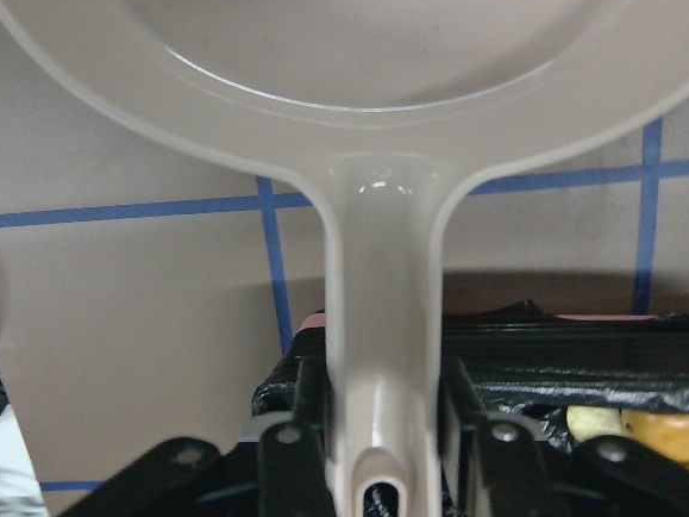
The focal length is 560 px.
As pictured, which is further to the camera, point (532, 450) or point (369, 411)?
point (369, 411)

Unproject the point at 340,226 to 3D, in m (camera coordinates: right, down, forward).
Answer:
(-0.001, -0.008, 0.146)

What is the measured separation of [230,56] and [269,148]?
0.056 metres

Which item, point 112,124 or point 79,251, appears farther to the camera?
point 79,251

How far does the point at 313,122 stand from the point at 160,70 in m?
0.051

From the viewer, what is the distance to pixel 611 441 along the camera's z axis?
4.18 inches

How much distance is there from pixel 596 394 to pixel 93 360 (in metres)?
0.357

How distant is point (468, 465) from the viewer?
0.117 m

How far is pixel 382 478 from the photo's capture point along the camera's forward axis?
0.498 feet

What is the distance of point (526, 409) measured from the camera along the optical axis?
0.972 ft

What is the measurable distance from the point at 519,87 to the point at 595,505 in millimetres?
138

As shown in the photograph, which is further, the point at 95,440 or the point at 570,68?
the point at 95,440

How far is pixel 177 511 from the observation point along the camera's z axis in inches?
3.82

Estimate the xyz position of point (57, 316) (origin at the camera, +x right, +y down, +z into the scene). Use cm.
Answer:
(-21.8, 4.4, 42.2)

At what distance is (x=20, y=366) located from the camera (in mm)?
443

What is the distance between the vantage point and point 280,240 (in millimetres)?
378

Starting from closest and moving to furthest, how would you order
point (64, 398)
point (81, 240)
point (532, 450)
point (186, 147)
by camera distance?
point (532, 450), point (186, 147), point (81, 240), point (64, 398)

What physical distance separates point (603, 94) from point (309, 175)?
8.8 centimetres

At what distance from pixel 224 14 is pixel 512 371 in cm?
21.6

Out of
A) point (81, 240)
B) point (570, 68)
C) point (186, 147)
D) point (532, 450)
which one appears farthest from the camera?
point (81, 240)

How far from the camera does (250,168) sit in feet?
0.472

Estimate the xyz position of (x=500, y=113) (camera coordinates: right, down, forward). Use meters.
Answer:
(0.050, -0.047, 0.178)

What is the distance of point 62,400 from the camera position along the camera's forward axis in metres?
0.451
